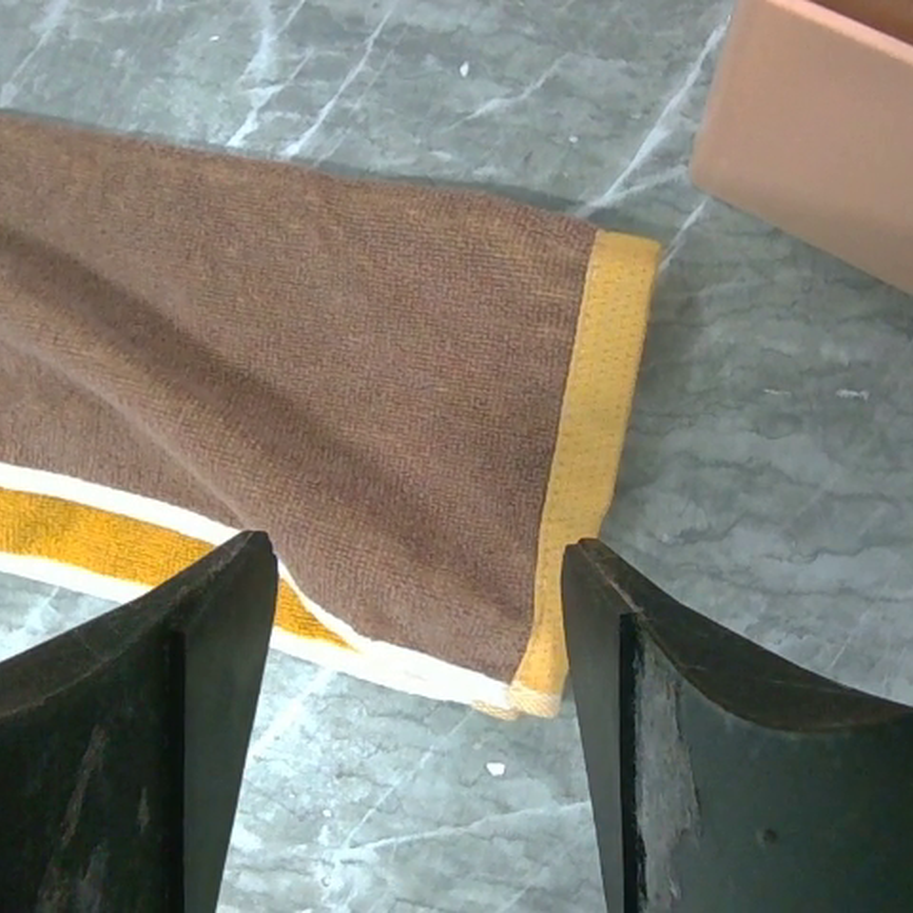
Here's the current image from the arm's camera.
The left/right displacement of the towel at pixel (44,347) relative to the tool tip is 102 mm to the left.
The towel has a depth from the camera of 219 mm.
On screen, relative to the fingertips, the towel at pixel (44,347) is higher.
